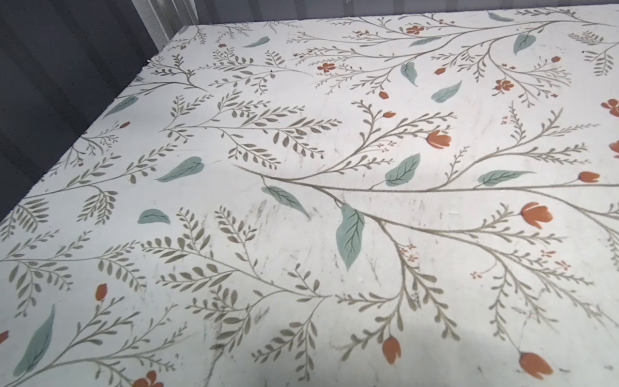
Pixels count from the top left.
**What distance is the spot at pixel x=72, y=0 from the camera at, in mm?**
About 336 millimetres from the camera.

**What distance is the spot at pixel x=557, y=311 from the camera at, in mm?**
About 125 millimetres from the camera.

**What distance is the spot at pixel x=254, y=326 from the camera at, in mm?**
About 153 millimetres from the camera.

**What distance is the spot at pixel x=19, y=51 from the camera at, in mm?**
About 294 millimetres from the camera.

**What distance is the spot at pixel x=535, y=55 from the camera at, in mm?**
About 244 millimetres from the camera.

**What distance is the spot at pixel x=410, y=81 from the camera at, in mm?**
About 254 millimetres from the camera.

